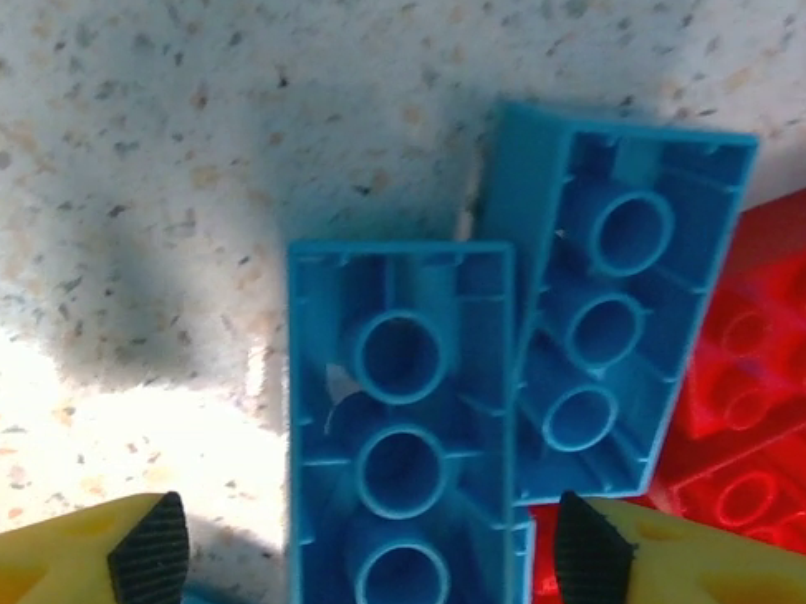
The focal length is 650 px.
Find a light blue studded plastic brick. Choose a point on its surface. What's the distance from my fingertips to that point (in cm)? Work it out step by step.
Where the fingertips would meet: pixel (371, 526), depth ~ 9.3 cm
Light blue studded plastic brick: pixel (407, 548), depth ~ 9.7 cm
Ahead = object depth - fingertip depth = 9.7 - 9.3 = 0.4 cm
Right of the fingertips ~ 0.6 cm
Down from the fingertips ~ 0.5 cm
Straight-line distance = sqrt(ahead**2 + right**2 + down**2) = sqrt(0.4**2 + 0.6**2 + 0.5**2) = 0.9 cm
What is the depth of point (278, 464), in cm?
12.3
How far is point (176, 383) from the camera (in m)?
0.112
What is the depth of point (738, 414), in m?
0.115
